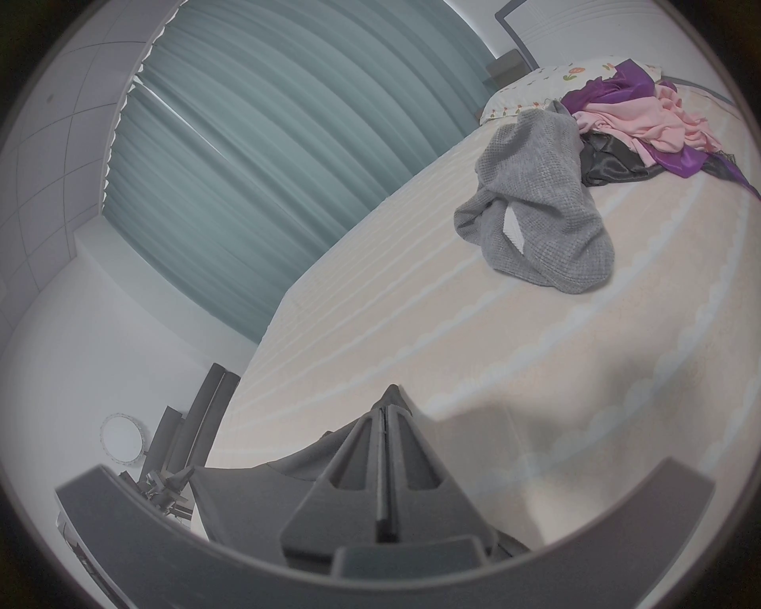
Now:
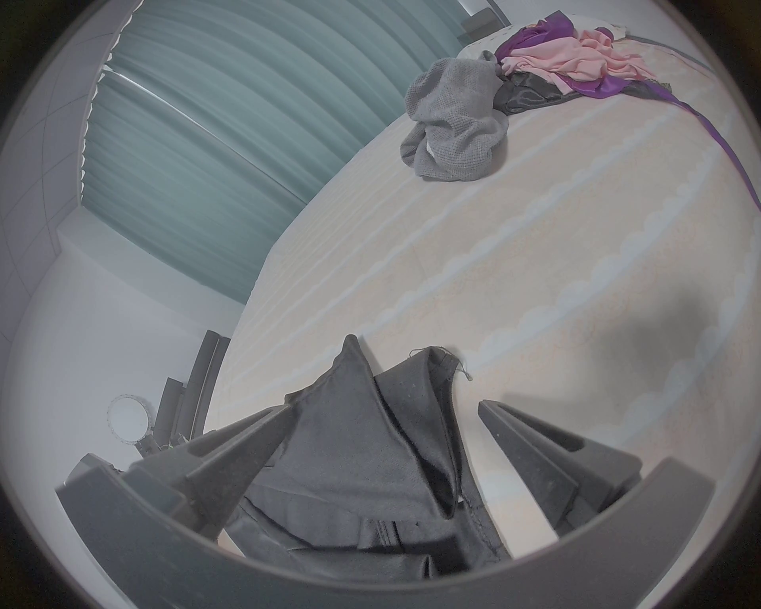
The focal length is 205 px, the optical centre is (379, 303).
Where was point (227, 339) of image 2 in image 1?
[235, 376]
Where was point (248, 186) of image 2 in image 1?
[267, 224]
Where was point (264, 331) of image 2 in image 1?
[274, 409]
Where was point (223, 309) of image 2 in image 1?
[232, 343]
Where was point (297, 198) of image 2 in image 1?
[316, 240]
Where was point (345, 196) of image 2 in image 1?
[375, 257]
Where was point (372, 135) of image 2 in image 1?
[398, 182]
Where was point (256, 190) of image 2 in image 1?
[275, 229]
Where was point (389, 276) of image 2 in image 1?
[464, 430]
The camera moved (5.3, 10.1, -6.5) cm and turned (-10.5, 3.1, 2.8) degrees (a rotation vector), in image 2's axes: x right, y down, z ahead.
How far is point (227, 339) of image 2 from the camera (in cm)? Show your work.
In image 1: (235, 376)
Lens distortion: too large to triangulate
Depth ≈ 195.3 cm
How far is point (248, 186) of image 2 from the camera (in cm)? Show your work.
In image 1: (267, 224)
Lens distortion: too large to triangulate
Depth ≈ 125.4 cm
